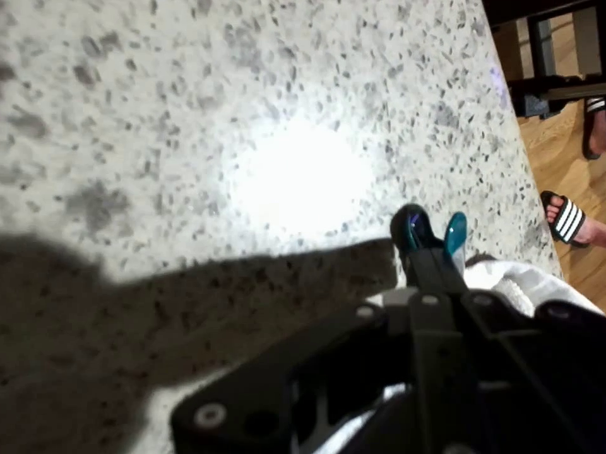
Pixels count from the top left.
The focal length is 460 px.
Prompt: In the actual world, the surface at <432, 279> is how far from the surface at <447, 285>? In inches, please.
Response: 0.2 inches

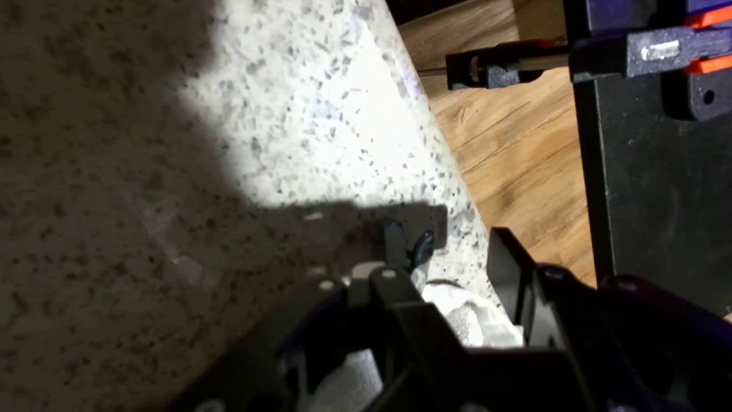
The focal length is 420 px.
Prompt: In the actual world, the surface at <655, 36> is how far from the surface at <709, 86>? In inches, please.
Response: 3.4 inches

